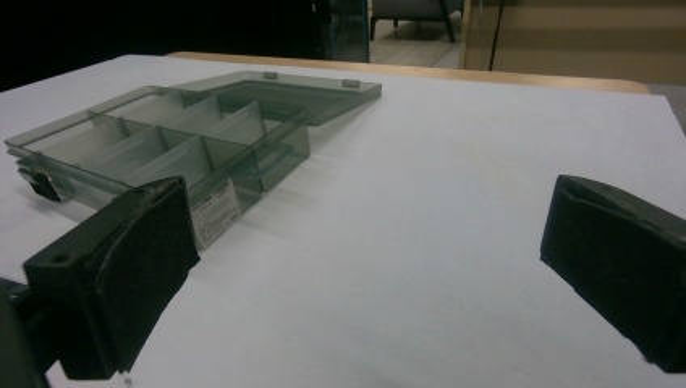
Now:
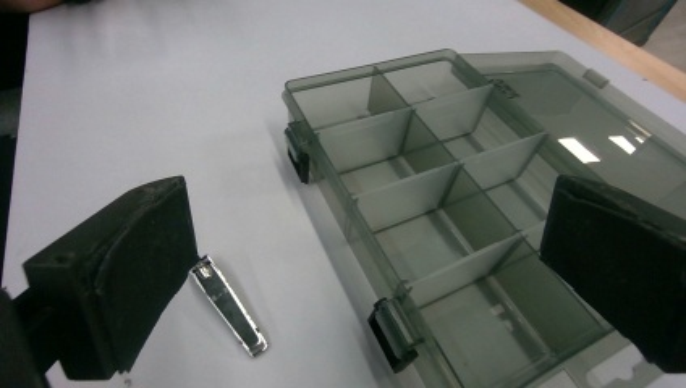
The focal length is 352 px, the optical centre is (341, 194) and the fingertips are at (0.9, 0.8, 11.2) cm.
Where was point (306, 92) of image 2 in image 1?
[36, 143]
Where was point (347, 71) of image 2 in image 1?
[63, 120]
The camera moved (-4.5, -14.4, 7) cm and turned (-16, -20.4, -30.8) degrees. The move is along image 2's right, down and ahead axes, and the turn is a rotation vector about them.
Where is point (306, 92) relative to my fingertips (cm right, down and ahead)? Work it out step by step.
In image 1: (36, 143)
Lens distortion: small
Corrected for the turn = (36, 143) rotated by (16, 20.4, 30.8) degrees = (266, -53)
Parallax in y = -53 − 92 = -145 px
Pixels from centre = -53 − 194 = -247 px
Depth = (focal length × move down − pixels from centre × move ahead) / parallax = (352 × (-14.4) − (-247) × 7) / (-145) = (-5068.8 − (-1729)) / (-145) = -3339.8 / (-145) = 23.0 cm
Right of the camera = (x − centre x) × depth / focal length = (306 − 341) × 23.0 / 352 = -2.3 cm
Down from the camera = (y − centre y) × depth / focal length = (92 − 194) × 23.0 / 352 = -6.7 cm
From the fingertips = (right, down, depth) − fingertips = (-2.3, -6.7, 23.0) − (0.9, 0.8, 11.2) = (-3.2, -7.5, 11.8) cm
Between the fingers? no
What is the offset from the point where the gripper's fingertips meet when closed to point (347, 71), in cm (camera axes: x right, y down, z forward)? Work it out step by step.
In image 1: (63, 120)
Lens distortion: small
Corrected for the turn = (63, 120) rotated by (16, 20.4, 30.8) degrees = (294, -68)
Parallax in y = -68 − 71 = -139 px
Pixels from centre = -68 − 194 = -262 px
Depth = (focal length × move down − pixels from centre × move ahead) / parallax = (352 × (-14.4) − (-262) × 7) / (-139) = (-5068.8 − (-1834)) / (-139) = -3234.8 / (-139) = 23.3 cm
Right of the camera = (x − centre x) × depth / focal length = (347 − 341) × 23.3 / 352 = 0.4 cm
Down from the camera = (y − centre y) × depth / focal length = (71 − 194) × 23.3 / 352 = -8.1 cm
From the fingertips = (right, down, depth) − fingertips = (0.4, -8.1, 23.3) − (0.9, 0.8, 11.2) = (-0.5, -8.9, 12.1) cm
Between the fingers? no
